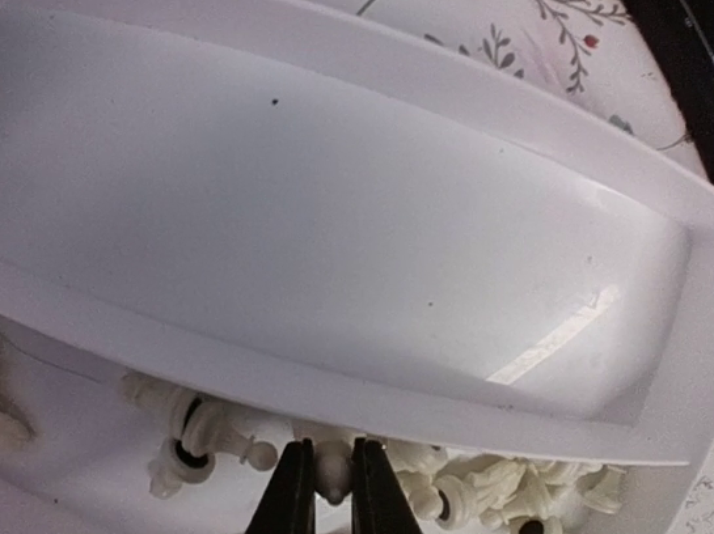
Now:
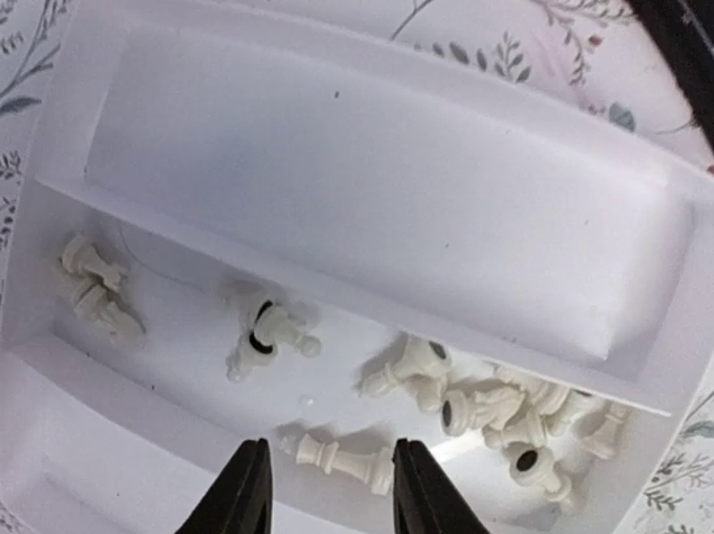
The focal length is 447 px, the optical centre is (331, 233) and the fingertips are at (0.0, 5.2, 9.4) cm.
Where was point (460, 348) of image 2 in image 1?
[456, 444]
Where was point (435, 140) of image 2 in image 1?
[412, 164]
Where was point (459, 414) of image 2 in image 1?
[459, 506]
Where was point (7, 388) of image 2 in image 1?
out of view
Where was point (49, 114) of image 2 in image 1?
out of view
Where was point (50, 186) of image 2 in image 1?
out of view
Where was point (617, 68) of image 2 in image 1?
[615, 74]
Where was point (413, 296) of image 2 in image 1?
[390, 373]
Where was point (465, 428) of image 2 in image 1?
[468, 519]
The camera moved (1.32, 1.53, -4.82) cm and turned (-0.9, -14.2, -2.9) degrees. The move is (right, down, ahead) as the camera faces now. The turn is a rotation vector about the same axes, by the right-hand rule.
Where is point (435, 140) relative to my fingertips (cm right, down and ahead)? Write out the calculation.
Match in image 1: (412, 164)
Lens distortion: small
Corrected for the turn = (412, 164) rotated by (0.9, 14.2, 2.9) degrees = (539, 158)
Disparity in x = 539 - 435 = 104 px
Pixels from centre = 539 - 331 = 208 px
Depth = (focal length * move right - pixels from centre * move ahead) / disparity = (447 * 1.32 - 208 * (-4.82)) / 104 = (590.04 - (-1002.56)) / 104 = 1592.6 / 104 = 15.3 cm
Right of the camera ≈ 3.7 cm
Down from the camera ≈ -3.3 cm
Offset = (right, down, depth) - fingertips = (3.7, -3.3, 15.3) - (0.0, 5.2, 9.4) = (3.7, -8.5, 5.9) cm
Between the fingers? no
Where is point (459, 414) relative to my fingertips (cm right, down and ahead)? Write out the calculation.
Match in image 1: (459, 506)
Lens distortion: too large to triangulate
Depth ≈ 14.7 cm
Right of the camera ≈ 4.6 cm
Down from the camera ≈ 6.5 cm
Offset = (right, down, depth) - fingertips = (4.6, 6.5, 14.7) - (0.0, 5.2, 9.4) = (4.6, 1.3, 5.3) cm
Between the fingers? no
